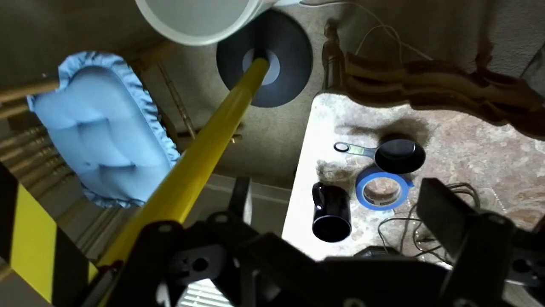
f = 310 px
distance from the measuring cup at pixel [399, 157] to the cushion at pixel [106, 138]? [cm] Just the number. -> 75.8
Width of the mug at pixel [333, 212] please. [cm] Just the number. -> 7.6
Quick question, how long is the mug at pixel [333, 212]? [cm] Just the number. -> 12.3
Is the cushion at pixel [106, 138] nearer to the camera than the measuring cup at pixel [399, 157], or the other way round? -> measuring cup
